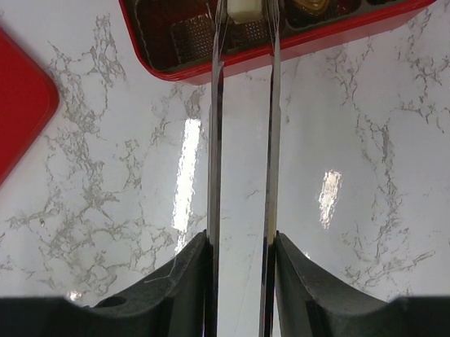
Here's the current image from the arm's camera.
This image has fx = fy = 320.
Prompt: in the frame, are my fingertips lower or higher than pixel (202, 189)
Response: In the frame, the fingertips appear lower than pixel (202, 189).

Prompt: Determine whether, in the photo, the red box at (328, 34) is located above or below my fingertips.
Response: The red box at (328, 34) appears above the fingertips in the photo.

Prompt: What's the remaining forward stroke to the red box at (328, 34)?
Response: The axial distance from the jaws to the red box at (328, 34) is 10.4 centimetres.

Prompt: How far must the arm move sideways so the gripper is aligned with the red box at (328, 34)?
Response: Measured left/right from the fingertips, the red box at (328, 34) sits 5.0 centimetres right.

